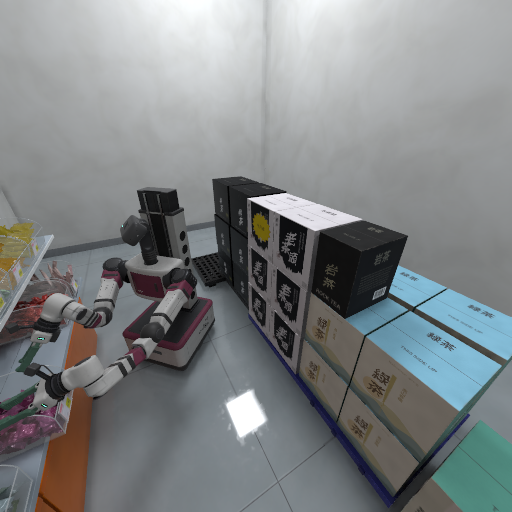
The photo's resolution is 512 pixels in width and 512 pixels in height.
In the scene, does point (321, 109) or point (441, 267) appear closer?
point (441, 267)

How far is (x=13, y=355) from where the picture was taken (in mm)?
995

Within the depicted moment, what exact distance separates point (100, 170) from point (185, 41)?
1.609 m

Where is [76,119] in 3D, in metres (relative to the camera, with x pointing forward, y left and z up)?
(2.189, 1.737, 1.321)

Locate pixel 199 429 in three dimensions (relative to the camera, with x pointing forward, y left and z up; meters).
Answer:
(1.062, 0.265, -0.814)

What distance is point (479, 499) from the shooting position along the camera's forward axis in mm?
591

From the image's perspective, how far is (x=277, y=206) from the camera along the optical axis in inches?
43.06

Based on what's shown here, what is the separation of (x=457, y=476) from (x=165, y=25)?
3.588m

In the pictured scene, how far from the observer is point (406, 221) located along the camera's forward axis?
5.825ft

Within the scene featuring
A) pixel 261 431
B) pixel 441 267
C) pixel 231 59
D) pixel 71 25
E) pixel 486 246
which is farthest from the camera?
pixel 231 59

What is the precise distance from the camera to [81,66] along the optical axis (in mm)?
2062

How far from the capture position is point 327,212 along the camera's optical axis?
1010 millimetres

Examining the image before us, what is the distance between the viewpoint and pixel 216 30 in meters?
2.425

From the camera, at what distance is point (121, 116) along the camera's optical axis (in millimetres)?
2341

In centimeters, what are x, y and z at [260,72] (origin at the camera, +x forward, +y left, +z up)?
(280.4, -5.6, 227.4)

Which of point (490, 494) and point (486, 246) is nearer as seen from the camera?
point (490, 494)

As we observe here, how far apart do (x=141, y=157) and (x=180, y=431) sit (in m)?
2.638

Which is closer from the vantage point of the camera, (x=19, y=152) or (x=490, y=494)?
(x=490, y=494)

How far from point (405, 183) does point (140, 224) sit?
1842mm

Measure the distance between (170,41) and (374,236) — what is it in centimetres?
287.9

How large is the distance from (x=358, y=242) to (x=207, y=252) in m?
2.106

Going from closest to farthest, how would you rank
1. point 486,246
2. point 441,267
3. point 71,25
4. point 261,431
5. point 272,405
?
point 261,431
point 272,405
point 486,246
point 441,267
point 71,25

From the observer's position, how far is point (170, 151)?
105.80 inches
